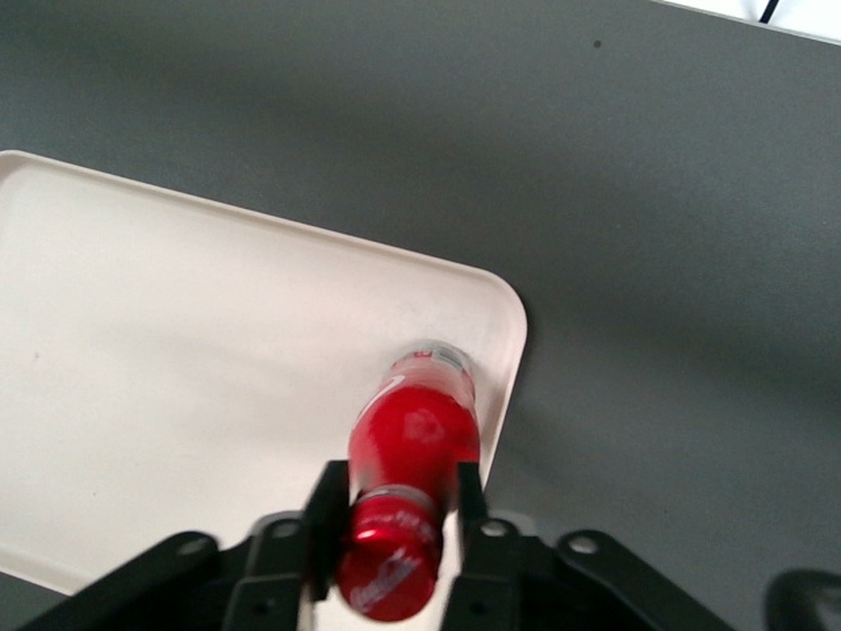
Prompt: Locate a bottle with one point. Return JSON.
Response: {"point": [409, 442]}

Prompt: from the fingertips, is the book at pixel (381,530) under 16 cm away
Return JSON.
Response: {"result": null}

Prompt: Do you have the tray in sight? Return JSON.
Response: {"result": true}

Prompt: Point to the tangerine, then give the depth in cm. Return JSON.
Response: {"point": null, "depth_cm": null}

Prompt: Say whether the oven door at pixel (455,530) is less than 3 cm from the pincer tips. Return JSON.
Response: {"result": null}

